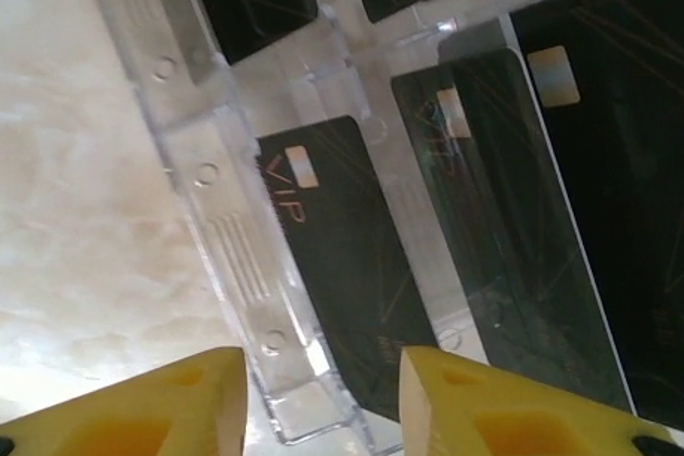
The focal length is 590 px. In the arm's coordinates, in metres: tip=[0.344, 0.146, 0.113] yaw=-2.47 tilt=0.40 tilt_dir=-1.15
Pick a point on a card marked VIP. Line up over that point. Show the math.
Card marked VIP: at (342, 267)
Where the gripper would land: (295, 266)
Error right in the picture ≈ 0.012 m
Error up in the picture ≈ 0.003 m
Picture right, in the arm's axes = (cos(yaw), sin(yaw)) = (cos(-2.47), sin(-2.47)) = (-0.783, -0.622)
Picture up, in the arm's axes = (-sin(yaw), cos(yaw)) = (0.622, -0.783)
Move = error right · picture right + error up · picture up = 0.012 · (-0.783, -0.622) + 0.003 · (0.622, -0.783) = (-0.008, -0.010) m
Target = tip + move = (0.344, 0.146) + (-0.008, -0.010) = (0.336, 0.136) m
Length of the move = √((-0.008)² + (-0.010)²) = 0.013 m
Lined up before moving (within 0.02 m)? 0.013 < 0.02, so yes
